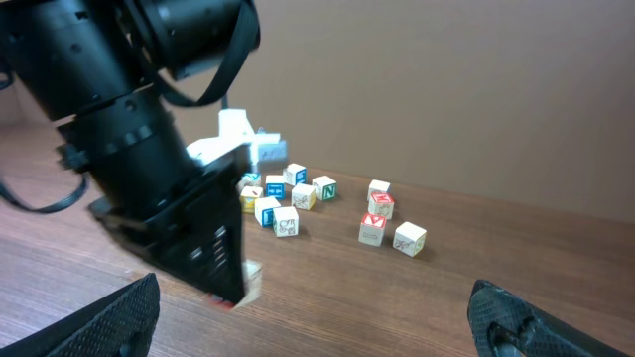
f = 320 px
18 mm: is the cream cube at (409, 241) wider than that?
Answer: Yep
Camera distance of the blue-marked cube at (268, 203)? In millimetres, please. Just the number.
Answer: 465
How much distance lies between the blue-marked cube at (268, 203) and the cream cube at (409, 241), point to point? In millimetres, please. Just the number.
Answer: 200
So how far away from us is the cream cube at (409, 241) in this picture? In millimetres, please. Just the number.
Answer: 415
